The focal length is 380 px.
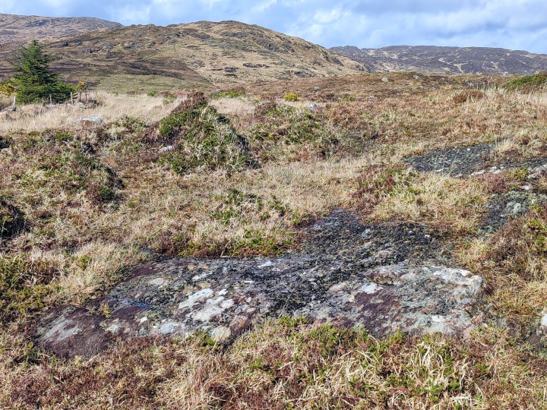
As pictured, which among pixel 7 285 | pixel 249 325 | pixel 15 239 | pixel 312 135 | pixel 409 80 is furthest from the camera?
pixel 409 80

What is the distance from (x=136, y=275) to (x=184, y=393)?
2930 millimetres

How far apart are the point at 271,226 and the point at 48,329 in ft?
12.6

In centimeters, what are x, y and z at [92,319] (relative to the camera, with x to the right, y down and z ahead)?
(-229, 146, 506)

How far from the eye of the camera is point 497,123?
11889 millimetres

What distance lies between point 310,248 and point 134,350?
334 centimetres

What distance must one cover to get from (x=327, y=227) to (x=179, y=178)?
593 centimetres

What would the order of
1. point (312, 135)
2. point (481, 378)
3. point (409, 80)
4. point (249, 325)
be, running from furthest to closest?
point (409, 80)
point (312, 135)
point (249, 325)
point (481, 378)

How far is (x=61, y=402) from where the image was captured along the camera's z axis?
12.4 feet

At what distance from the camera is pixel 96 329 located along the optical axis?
15.9 ft

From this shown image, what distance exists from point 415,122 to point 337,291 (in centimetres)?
1157

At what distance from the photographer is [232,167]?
12296 mm

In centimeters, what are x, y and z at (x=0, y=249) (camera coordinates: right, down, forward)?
(-471, 77, 700)

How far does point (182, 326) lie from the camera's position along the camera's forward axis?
4703 mm

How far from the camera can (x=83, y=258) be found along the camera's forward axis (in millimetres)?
6460

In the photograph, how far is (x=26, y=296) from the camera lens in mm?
5649

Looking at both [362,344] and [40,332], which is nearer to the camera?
[362,344]

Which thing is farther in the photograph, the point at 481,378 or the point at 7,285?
the point at 7,285

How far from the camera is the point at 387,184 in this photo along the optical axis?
27.8 feet

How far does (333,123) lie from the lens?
53.4 ft

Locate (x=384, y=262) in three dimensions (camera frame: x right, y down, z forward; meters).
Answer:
(1.67, 0.85, 5.56)

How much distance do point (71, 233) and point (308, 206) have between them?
15.8 ft
